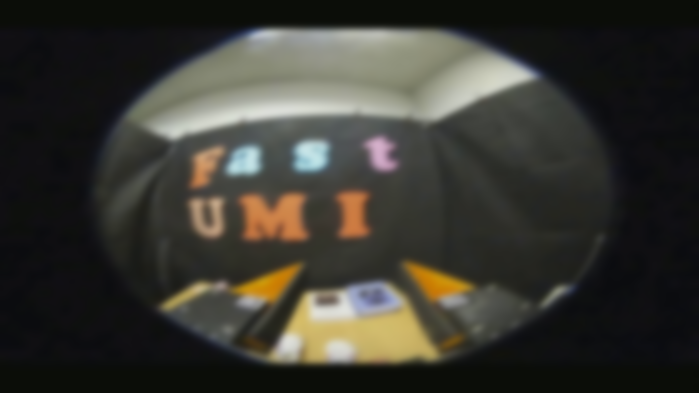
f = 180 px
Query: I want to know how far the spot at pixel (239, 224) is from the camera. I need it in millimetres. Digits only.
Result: 798
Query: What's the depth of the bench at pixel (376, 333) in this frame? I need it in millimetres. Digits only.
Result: 460
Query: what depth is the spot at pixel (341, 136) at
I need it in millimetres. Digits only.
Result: 930
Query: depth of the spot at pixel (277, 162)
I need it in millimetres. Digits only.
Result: 855
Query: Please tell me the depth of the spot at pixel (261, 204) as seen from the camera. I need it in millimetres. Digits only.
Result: 827
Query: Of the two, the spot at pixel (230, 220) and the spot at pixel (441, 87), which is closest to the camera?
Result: spot at pixel (230, 220)
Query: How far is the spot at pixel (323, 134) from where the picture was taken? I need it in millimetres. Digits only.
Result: 913
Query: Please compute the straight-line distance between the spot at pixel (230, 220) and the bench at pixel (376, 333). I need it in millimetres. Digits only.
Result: 910
